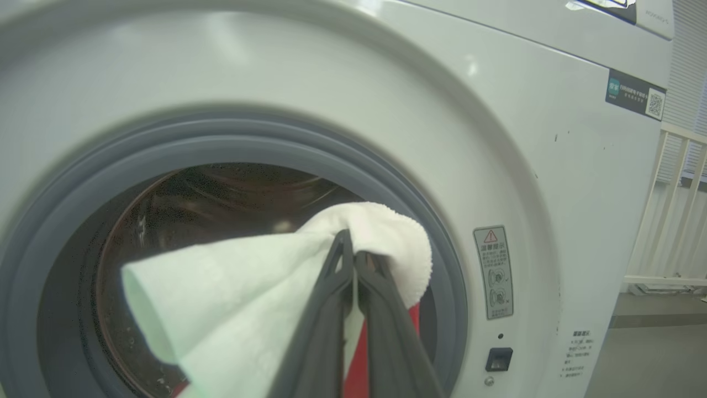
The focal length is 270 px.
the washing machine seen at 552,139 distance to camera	18.6cm
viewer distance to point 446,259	19.8cm
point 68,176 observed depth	14.3cm
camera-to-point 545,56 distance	17.6cm
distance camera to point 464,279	20.7cm
